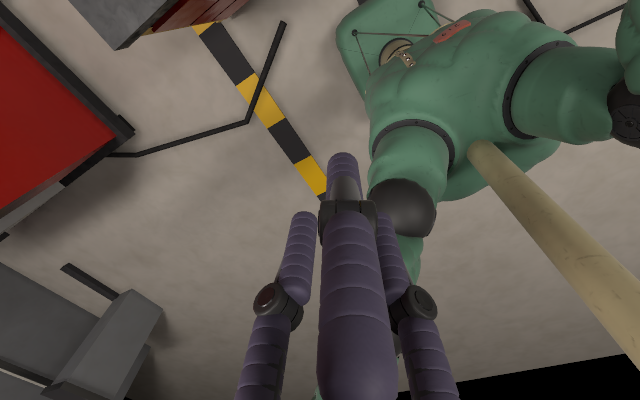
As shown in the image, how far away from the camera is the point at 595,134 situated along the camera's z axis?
399 mm

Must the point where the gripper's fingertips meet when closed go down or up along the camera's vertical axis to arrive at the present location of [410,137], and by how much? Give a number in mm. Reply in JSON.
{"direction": "up", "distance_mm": 123}

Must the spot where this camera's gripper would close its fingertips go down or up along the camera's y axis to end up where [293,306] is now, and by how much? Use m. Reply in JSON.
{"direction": "down", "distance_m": 0.032}

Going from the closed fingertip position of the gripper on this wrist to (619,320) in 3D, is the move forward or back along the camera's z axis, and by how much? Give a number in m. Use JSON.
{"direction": "forward", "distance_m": 0.135}

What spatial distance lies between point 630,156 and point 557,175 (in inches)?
15.60

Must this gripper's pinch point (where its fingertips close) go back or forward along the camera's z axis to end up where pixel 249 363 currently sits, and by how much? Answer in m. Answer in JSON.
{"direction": "back", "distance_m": 0.042}

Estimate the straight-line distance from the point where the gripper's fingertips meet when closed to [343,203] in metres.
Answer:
0.052

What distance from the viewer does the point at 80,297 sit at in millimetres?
2961

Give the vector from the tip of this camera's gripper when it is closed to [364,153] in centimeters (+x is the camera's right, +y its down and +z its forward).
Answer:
(27.9, -31.1, 168.7)

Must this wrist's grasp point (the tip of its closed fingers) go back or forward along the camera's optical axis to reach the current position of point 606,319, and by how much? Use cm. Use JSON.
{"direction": "forward", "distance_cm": 14.6}

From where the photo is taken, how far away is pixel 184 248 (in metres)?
2.434

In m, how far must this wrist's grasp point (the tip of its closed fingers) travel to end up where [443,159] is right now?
0.437

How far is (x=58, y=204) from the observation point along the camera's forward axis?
220.9 cm

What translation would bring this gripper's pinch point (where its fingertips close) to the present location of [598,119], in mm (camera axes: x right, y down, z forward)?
(370, -119, 251)

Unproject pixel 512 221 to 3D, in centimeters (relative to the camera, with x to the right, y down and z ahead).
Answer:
(143.3, 16.0, 208.1)

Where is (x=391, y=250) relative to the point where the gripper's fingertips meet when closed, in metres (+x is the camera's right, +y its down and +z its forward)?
(0.020, 0.013, -0.011)

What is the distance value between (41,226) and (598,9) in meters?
3.976

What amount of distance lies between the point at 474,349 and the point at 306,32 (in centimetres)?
359.2

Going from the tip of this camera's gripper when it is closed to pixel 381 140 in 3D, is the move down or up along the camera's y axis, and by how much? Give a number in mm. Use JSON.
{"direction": "up", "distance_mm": 129}

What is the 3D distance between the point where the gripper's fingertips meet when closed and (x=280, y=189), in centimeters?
191.1
